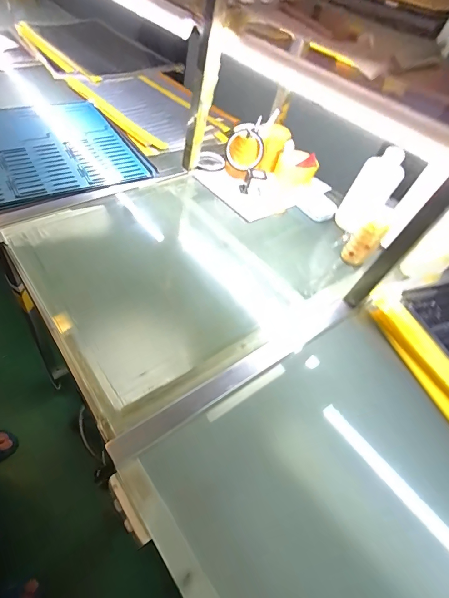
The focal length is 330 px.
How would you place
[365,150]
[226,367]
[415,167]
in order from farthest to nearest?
[365,150] > [415,167] > [226,367]

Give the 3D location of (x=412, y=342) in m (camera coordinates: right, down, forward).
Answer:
(0.294, 0.076, 0.615)

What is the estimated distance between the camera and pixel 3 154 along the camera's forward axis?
73.2 centimetres

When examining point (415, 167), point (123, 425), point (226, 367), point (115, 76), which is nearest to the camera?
point (123, 425)

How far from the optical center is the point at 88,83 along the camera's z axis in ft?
3.646

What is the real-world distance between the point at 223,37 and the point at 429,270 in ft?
2.035

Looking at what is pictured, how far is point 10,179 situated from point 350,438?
38.54 inches

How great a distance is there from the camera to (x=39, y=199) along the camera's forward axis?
0.668m

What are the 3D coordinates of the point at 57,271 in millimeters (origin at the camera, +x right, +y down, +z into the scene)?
(-332, -52, 579)

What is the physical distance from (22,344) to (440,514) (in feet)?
4.791

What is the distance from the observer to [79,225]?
0.644 metres

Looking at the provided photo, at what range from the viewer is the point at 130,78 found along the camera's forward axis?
1.229 m

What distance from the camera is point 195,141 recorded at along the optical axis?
0.813 m

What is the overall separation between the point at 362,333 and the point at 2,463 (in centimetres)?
129.9

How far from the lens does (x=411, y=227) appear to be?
560 mm

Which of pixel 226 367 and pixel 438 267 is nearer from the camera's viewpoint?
pixel 226 367

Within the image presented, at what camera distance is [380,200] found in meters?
0.778

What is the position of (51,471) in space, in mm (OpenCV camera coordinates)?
(-660, 645, 1086)

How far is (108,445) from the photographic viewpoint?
15.33 inches

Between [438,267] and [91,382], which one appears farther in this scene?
[438,267]

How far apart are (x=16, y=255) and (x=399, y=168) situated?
778mm

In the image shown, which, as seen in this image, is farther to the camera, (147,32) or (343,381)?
(147,32)

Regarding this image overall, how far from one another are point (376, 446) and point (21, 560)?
3.552 ft
